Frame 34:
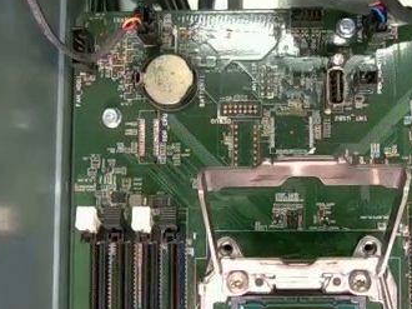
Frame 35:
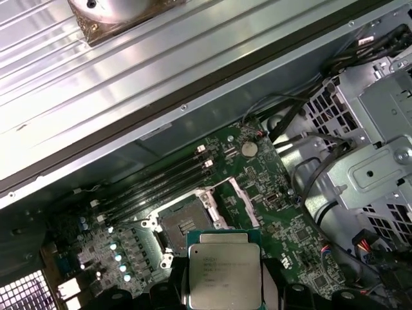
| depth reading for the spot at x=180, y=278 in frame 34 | 19.3 centimetres |
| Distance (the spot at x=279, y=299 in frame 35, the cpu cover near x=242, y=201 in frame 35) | 20.8 centimetres |
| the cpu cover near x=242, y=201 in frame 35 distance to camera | 32.0 centimetres |
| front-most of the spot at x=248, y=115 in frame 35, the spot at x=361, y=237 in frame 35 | the spot at x=361, y=237 in frame 35 |
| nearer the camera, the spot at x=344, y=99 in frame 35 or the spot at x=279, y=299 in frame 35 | the spot at x=279, y=299 in frame 35 |
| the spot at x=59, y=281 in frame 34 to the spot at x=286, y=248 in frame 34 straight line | 8.9 centimetres |
